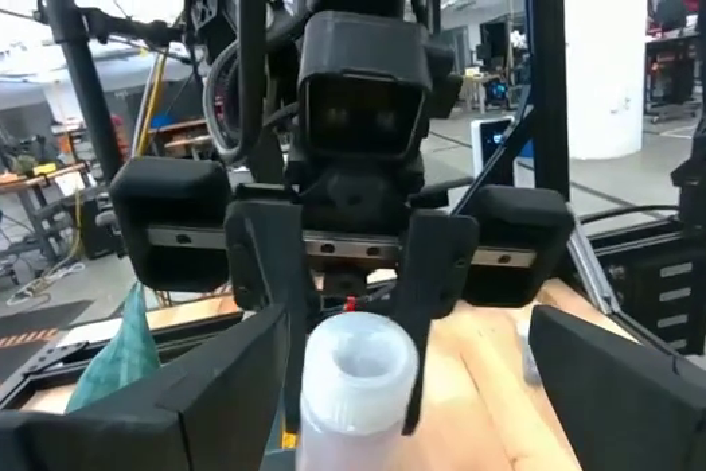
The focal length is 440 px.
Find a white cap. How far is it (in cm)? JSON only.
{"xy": [361, 365], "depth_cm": 12.0}
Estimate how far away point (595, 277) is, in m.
0.523
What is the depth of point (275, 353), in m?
0.094
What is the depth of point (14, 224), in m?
3.740
